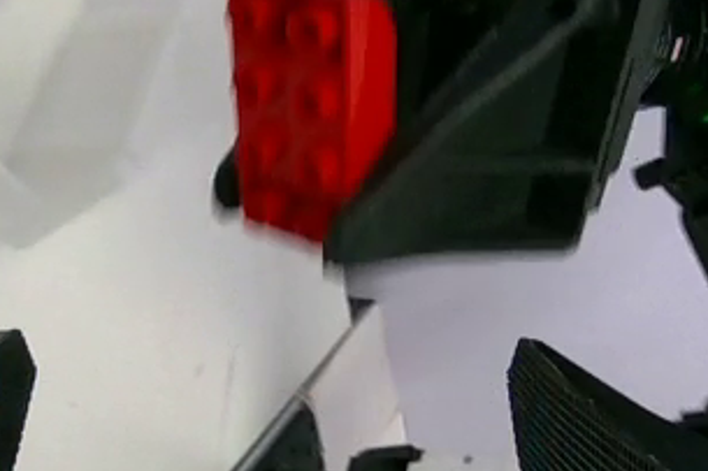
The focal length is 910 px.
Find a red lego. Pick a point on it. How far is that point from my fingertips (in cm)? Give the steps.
Where the fingertips would meet: at (264, 348), depth ~ 14.9 cm
Red lego: at (312, 49), depth ~ 18.4 cm
Ahead = object depth - fingertip depth = 18.4 - 14.9 = 3.5 cm
Right of the fingertips ~ 0.8 cm
Down from the fingertips ~ -5.6 cm
Total distance = sqrt(ahead**2 + right**2 + down**2) = sqrt(3.5**2 + 0.8**2 + (-5.6)**2) = 6.7 cm
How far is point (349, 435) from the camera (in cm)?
89.1
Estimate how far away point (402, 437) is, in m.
1.004
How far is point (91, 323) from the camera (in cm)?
56.1
